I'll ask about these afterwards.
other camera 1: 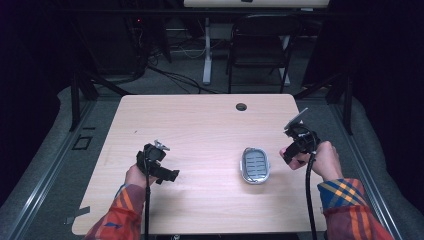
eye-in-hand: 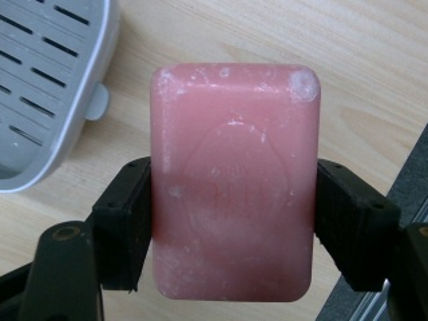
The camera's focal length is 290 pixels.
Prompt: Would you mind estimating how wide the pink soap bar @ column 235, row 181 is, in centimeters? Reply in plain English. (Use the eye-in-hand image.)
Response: The pink soap bar @ column 235, row 181: about 4.7 centimetres.

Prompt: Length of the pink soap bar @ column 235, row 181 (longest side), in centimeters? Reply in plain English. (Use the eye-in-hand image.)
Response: My estimate is 6.8 centimetres.

